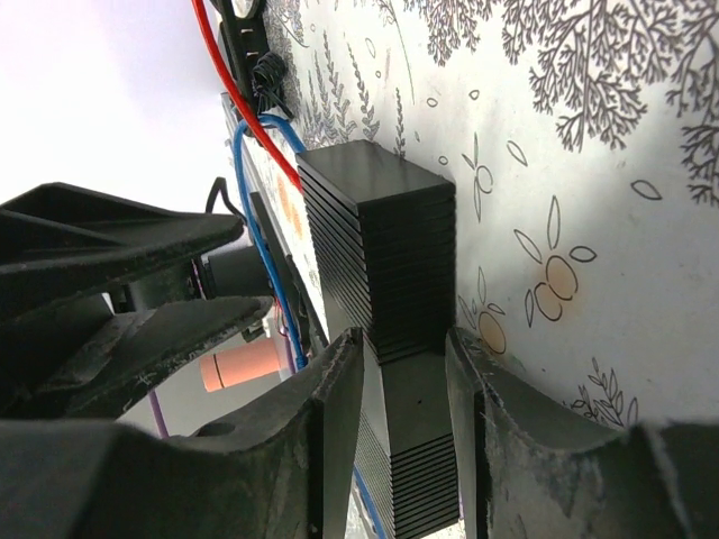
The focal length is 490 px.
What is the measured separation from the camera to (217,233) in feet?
0.59

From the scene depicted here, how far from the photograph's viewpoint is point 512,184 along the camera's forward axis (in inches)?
4.07

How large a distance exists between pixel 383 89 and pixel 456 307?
0.244 ft

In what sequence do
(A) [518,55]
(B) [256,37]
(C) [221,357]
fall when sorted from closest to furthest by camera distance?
(A) [518,55] < (B) [256,37] < (C) [221,357]

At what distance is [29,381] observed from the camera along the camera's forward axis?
190 millimetres

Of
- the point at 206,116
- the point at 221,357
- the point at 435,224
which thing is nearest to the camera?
the point at 435,224

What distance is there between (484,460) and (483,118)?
0.07 m

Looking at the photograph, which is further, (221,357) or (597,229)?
(221,357)

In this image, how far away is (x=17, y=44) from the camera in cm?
56.8

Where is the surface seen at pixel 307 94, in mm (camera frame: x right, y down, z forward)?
(-26, -89, 251)

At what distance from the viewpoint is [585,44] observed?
0.07 meters

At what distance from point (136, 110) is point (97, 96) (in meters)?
0.05

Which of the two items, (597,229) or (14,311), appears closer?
(597,229)

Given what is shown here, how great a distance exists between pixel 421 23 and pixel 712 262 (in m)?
0.09

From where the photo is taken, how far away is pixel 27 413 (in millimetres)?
179

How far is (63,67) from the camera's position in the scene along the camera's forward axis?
598 mm

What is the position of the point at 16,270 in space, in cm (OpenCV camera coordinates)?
(-10.2, 0.0, 15.5)

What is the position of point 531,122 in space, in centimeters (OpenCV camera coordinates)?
(3.4, -2.9, 9.3)

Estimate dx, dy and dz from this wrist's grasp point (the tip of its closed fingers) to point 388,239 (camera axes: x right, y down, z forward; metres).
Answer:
(-0.007, -0.028, -0.021)

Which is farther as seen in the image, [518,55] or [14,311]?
[14,311]

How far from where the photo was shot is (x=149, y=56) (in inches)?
24.53

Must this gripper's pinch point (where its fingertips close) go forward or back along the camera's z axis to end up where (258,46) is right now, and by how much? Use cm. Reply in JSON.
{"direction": "forward", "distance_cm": 15.3}

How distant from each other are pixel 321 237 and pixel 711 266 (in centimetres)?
11.9

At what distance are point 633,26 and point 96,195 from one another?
0.634ft

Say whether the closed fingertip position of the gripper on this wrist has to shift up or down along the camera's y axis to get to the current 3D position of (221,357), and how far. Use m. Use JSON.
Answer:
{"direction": "down", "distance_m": 0.135}

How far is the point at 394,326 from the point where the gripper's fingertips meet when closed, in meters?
0.01

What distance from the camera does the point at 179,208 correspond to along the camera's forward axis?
780 mm
